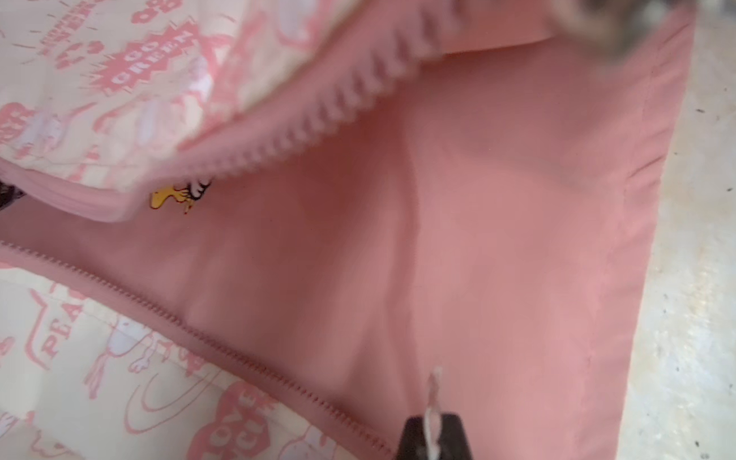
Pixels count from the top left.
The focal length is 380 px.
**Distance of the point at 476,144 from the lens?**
19.4 centimeters.

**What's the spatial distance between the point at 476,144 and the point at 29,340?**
23.9 centimeters.

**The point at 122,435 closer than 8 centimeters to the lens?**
Nope.

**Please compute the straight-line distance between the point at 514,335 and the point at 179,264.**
17.5 centimeters.

